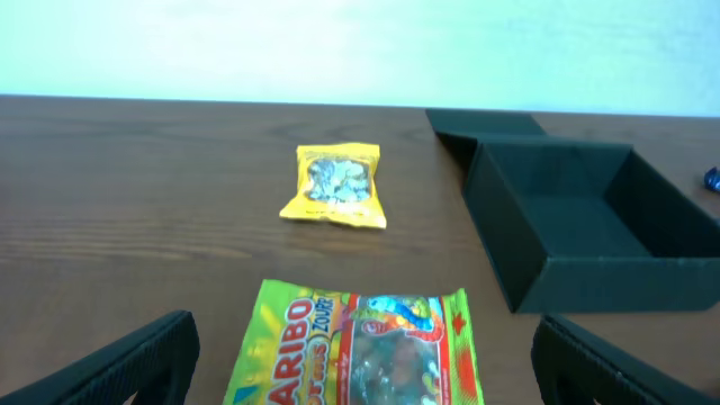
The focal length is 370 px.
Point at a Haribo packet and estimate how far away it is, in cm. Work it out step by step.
Position in the image: (343, 348)
Endpoints: (243, 342), (473, 342)
Apparent size = 473 - 243 = 230 px
True size ≈ 18.1 cm
Depth = focal length * true size / apparent size = 370 * 18.1 / 230 = 29.1 cm
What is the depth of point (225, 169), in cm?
46.7
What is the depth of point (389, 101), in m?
0.653
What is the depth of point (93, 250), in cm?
35.1
